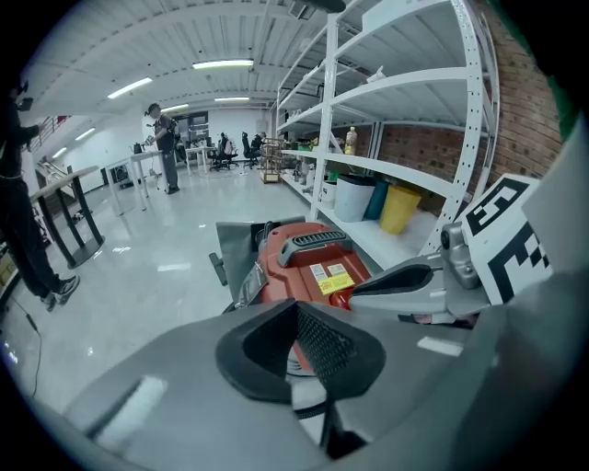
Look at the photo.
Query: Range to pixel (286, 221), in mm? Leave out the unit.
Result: 411
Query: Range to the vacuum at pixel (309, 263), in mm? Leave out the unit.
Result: 231
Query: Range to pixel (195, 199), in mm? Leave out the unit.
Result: 1715
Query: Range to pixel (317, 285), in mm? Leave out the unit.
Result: 198
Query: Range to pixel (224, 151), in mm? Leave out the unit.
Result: 3753
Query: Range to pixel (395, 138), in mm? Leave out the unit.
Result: 936
